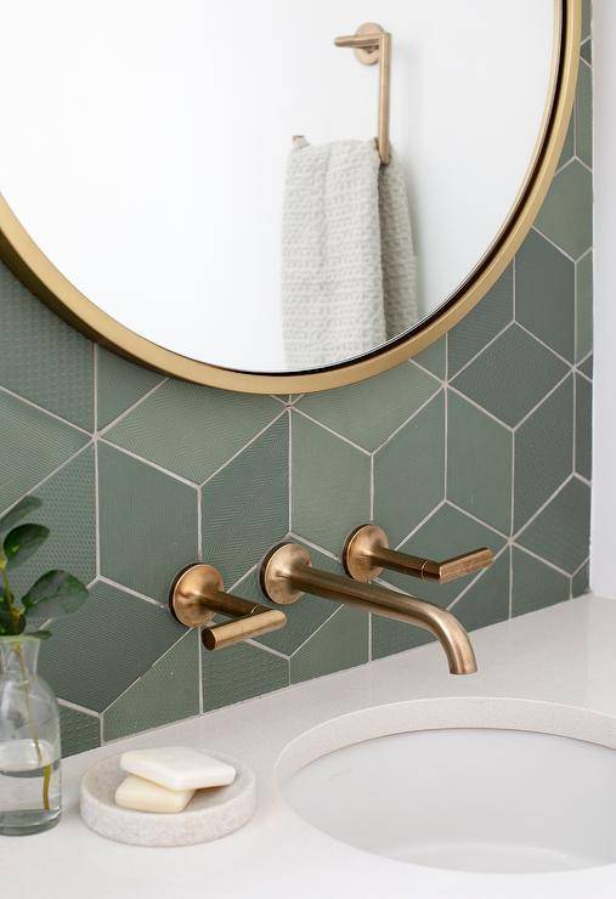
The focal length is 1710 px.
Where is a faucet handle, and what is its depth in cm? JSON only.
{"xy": [382, 557], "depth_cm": 137.6}
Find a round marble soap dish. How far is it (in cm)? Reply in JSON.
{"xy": [167, 826], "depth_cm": 107.9}
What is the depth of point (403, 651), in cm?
143.8
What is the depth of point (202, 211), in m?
1.208
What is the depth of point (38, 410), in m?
1.172
